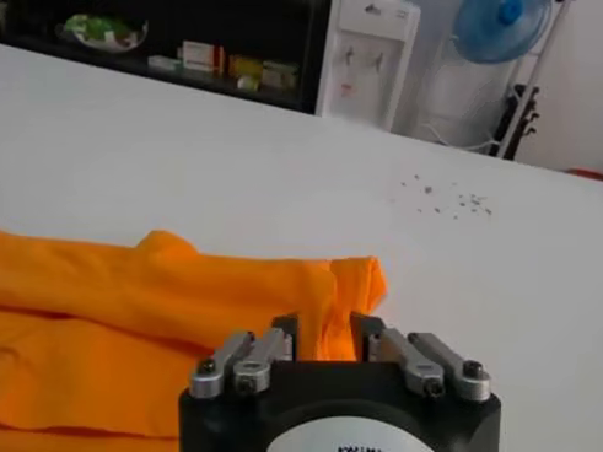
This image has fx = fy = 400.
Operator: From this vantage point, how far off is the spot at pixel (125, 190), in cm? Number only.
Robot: 38.7
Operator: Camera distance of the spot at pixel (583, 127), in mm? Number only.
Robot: 1726
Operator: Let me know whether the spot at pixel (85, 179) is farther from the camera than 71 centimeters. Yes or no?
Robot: no
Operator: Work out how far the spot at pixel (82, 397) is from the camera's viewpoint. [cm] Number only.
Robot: 21.8
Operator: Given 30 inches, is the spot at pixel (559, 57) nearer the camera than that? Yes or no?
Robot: no
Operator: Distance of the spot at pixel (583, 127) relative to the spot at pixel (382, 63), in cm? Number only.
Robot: 100.4
